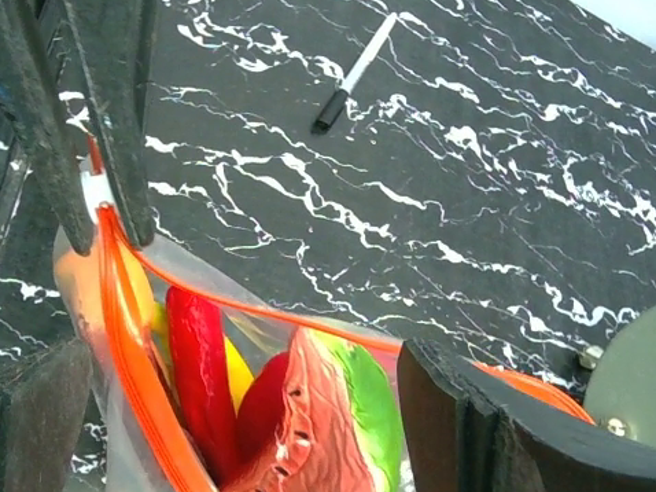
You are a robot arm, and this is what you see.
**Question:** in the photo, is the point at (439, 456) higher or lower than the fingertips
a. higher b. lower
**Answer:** b. lower

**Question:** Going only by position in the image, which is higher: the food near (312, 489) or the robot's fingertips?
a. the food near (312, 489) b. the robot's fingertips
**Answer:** b. the robot's fingertips

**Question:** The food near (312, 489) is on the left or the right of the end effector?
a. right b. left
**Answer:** a. right

